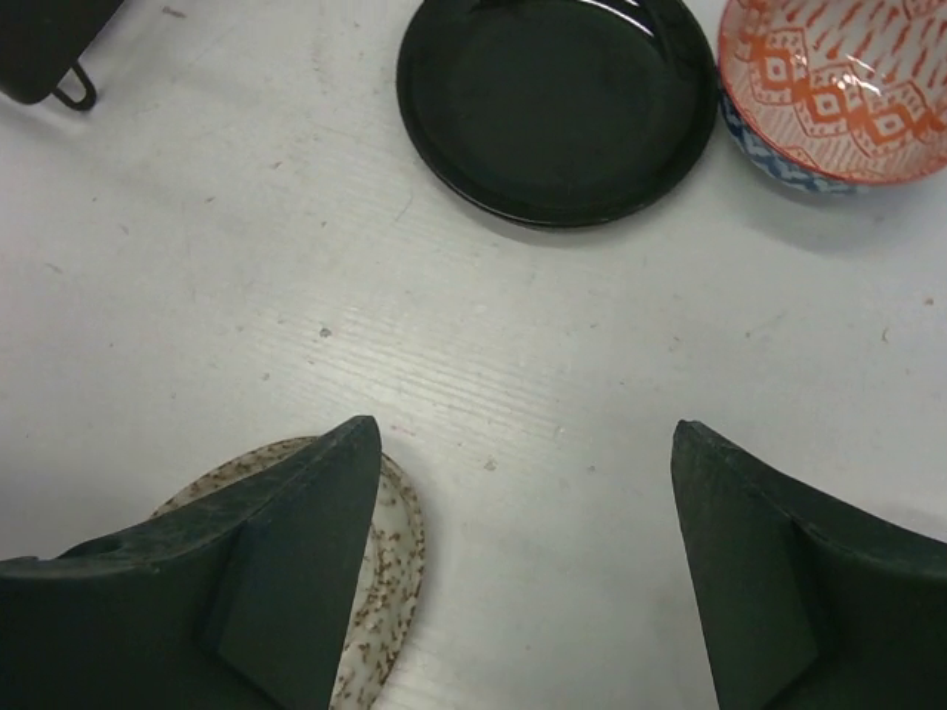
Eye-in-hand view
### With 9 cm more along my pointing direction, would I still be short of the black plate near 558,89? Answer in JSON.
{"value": true}

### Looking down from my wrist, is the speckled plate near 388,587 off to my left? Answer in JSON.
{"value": true}

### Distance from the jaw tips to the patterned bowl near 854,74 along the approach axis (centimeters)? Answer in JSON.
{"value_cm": 22.3}

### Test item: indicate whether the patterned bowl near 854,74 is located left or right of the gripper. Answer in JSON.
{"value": "right"}

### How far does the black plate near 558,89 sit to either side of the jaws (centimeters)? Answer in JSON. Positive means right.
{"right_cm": 1.3}

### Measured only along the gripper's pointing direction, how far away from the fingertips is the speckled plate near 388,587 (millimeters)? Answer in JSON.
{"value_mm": 12}

